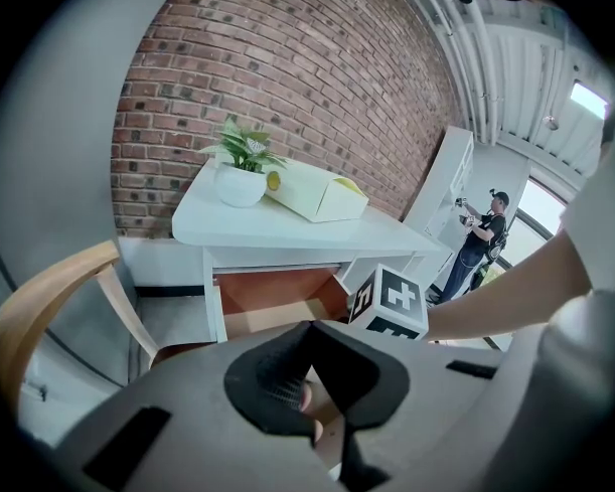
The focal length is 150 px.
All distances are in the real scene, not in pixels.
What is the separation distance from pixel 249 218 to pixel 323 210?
0.330 ft

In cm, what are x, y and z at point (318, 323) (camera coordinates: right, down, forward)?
(0.8, 5.4, 9.9)

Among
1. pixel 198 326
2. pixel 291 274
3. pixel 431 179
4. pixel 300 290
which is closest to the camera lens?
pixel 291 274

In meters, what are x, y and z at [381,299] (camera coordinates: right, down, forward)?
(0.070, 0.050, 0.130)

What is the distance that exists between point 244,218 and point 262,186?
0.148 ft

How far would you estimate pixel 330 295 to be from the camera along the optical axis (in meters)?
0.41

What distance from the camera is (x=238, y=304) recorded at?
0.949ft

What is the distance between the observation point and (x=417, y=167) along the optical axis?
1.22 m

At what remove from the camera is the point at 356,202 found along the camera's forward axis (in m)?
0.30

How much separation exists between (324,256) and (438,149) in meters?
2.07

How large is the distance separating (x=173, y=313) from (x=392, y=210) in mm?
1906

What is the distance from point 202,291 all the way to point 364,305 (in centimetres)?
96.2

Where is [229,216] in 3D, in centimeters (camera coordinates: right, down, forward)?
(-7.7, -2.9, 14.0)

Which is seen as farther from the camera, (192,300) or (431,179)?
(431,179)

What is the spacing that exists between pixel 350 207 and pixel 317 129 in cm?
61.7

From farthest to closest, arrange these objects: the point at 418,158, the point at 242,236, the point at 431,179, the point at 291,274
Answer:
the point at 431,179, the point at 418,158, the point at 291,274, the point at 242,236

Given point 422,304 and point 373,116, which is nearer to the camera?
point 422,304

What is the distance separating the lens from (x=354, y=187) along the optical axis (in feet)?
0.82

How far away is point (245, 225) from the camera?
0.14 m

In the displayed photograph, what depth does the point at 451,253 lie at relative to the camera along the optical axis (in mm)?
1131

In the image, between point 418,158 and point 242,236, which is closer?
point 242,236

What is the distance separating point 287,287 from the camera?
337mm

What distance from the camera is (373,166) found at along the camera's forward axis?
0.96 metres
